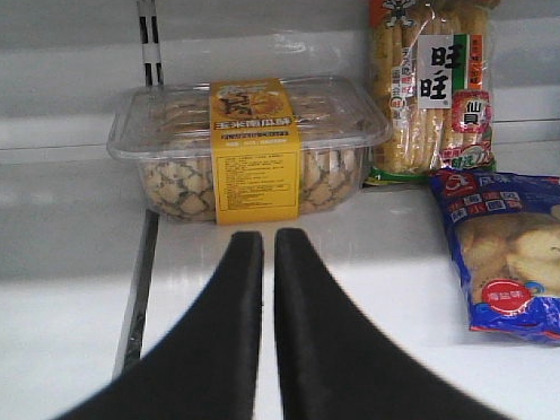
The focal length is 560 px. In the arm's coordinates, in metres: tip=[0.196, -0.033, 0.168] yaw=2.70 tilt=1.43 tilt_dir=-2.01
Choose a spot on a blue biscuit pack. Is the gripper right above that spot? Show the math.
Blue biscuit pack: pixel (540, 280)
Going straight down, the gripper lands at: (264, 272)
Gap right in the picture ≈ 0.181 m
Gap up in the picture ≈ 0.187 m
Picture right, in the arm's axes = (cos(yaw), sin(yaw)) = (cos(2.70), sin(2.70)) = (-0.904, 0.427)
Picture up, in the arm's axes = (-sin(yaw), cos(yaw)) = (-0.427, -0.904)
Move = gap right · picture right + gap up · picture up = 0.181 · (-0.904, 0.427) + 0.187 · (-0.427, -0.904) = (-0.243, -0.092) m
Goal = tip + move = (0.196, -0.033) + (-0.243, -0.092) = (-0.047, -0.125) m
Length of the move = √((-0.243)² + (-0.092)²) = 0.260 m
Lined up (within 0.02 m)? 0.260 ≥ 0.02, so no
